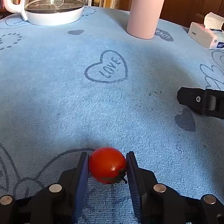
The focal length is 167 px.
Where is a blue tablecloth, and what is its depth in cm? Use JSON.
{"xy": [55, 86], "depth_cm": 18.5}
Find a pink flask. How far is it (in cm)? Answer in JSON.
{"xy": [148, 0], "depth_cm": 26.1}
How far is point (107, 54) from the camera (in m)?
0.25
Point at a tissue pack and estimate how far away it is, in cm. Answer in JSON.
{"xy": [209, 35], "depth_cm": 35.5}
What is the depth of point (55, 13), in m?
0.29
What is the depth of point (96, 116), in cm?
16.7
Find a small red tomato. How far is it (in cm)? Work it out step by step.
Position in the image: (107, 164)
Edges: (106, 146), (108, 184)
Apparent size = √((108 − 106)² + (184 − 146)²) = 38 px
Real size ≈ 2.6 cm
Depth = focal length × real size ÷ apparent size = 167 × 2.6 ÷ 38 = 11.4 cm
